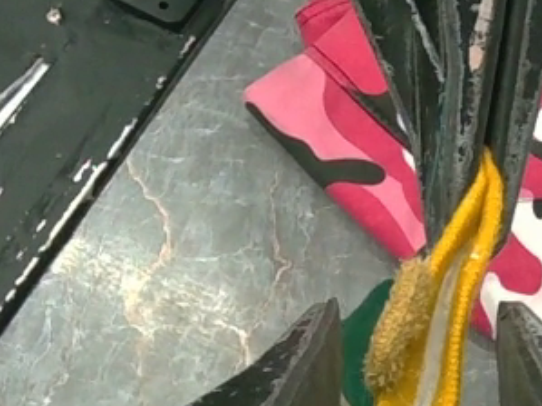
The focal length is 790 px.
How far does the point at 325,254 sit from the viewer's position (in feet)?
1.506

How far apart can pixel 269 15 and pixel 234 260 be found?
0.572ft

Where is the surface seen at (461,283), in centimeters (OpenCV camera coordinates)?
(3.6, 1.5, 14.6)

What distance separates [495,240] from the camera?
0.504 feet

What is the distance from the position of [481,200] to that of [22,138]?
0.375m

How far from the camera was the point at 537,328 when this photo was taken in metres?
0.121

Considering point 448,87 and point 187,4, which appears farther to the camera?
point 187,4

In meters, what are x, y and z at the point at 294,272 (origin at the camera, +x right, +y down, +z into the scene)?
(0.015, 0.040, 0.454)

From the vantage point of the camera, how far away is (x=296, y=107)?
470 millimetres

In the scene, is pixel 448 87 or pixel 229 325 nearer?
pixel 448 87

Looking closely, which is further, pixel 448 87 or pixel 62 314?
pixel 62 314

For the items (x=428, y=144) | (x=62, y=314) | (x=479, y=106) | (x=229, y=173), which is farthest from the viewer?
(x=229, y=173)

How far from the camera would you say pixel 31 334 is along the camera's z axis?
1.423 feet

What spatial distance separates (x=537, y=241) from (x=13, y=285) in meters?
0.285

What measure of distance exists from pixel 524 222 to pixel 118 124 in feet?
0.804

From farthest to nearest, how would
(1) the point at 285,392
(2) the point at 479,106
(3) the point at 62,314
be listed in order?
(3) the point at 62,314 > (2) the point at 479,106 > (1) the point at 285,392

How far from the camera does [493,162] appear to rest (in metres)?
0.154

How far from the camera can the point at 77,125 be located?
1.596ft

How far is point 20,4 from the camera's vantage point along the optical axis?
1.698 ft

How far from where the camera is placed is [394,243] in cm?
44.1

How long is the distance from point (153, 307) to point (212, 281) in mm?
34

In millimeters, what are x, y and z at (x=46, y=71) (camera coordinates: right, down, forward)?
(-128, -77, 499)
